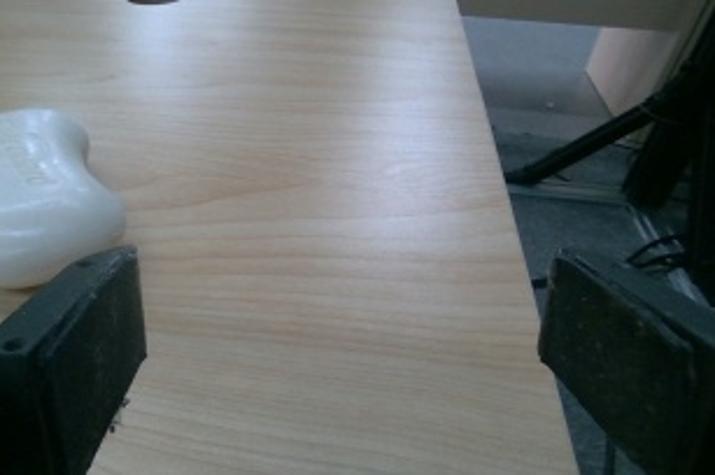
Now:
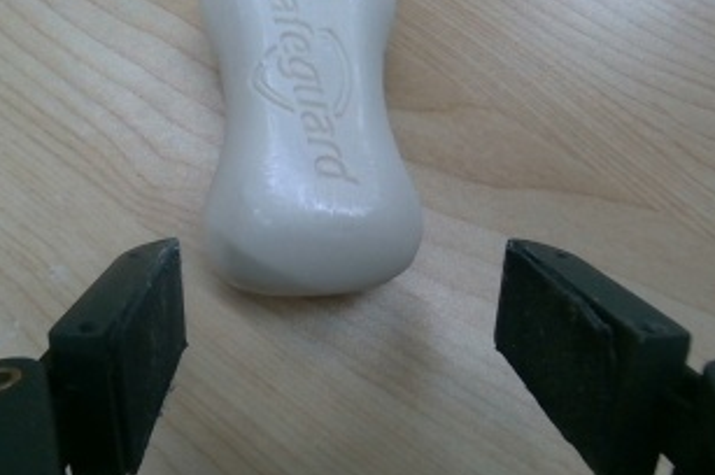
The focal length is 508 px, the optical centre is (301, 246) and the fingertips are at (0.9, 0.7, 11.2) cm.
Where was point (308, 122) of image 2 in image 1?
[21, 168]
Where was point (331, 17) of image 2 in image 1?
[34, 129]
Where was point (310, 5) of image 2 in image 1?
[20, 128]
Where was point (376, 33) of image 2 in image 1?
[66, 131]
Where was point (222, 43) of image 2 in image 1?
out of view
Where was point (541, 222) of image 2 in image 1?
[228, 211]
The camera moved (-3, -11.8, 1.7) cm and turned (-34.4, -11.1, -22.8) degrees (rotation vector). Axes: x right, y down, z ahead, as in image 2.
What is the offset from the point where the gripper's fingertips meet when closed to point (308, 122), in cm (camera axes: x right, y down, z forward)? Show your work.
Match in image 1: (21, 168)
Lens distortion: small
Without the rotation = (21, 168) rotated by (34.4, 11.1, 22.8) degrees = (192, -329)
Parallax in y = -329 - 122 = -451 px
Pixels from centre = -329 - 246 = -575 px
Depth = (focal length × move down - pixels from centre × move ahead) / parallax = (508 × (-11.8) - (-575) × 1.7) / (-451) = (-5994.4 - (-977.5)) / (-451) = -5016.9 / (-451) = 11.1 cm
Right of the camera = (x - centre x) × depth / focal length = (308 - 301) × 11.1 / 508 = 0.2 cm
Down from the camera = (y - centre y) × depth / focal length = (122 - 246) × 11.1 / 508 = -2.7 cm
Offset = (right, down, depth) - fingertips = (0.2, -2.7, 11.1) - (0.9, 0.7, 11.2) = (-0.7, -3.4, -0.1) cm
Between the fingers? no
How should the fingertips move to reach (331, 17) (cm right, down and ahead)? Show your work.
Match in image 1: (34, 129)
Lens distortion: small
Without the rotation = (34, 129) rotated by (34.4, 11.1, 22.8) degrees = (218, -401)
Parallax in y = -401 - 17 = -418 px
Pixels from centre = -401 - 246 = -647 px
Depth = (focal length × move down - pixels from centre × move ahead) / parallax = (508 × (-11.8) - (-647) × 1.7) / (-418) = (-5994.4 - (-1099.9)) / (-418) = -4894.5 / (-418) = 11.7 cm
Right of the camera = (x - centre x) × depth / focal length = (331 - 301) × 11.7 / 508 = 0.7 cm
Down from the camera = (y - centre y) × depth / focal length = (17 - 246) × 11.7 / 508 = -5.3 cm
Offset = (right, down, depth) - fingertips = (0.7, -5.3, 11.7) - (0.9, 0.7, 11.2) = (-0.2, -6.0, 0.5) cm
Between the fingers? no
